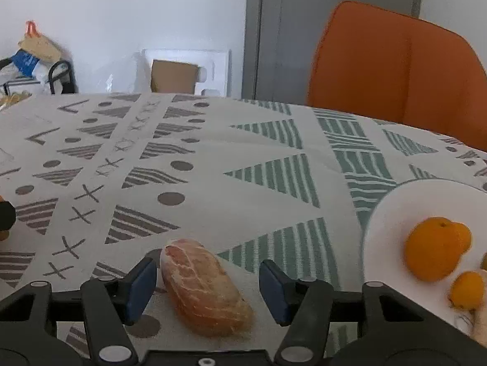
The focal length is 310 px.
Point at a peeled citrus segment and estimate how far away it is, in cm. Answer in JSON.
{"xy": [204, 298], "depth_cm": 13.9}
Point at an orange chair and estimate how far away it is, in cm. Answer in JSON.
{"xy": [405, 70], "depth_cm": 53.0}
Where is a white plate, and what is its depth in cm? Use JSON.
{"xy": [393, 207], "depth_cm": 17.1}
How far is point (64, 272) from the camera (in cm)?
17.3
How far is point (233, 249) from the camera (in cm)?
18.8
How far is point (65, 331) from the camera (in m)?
0.14
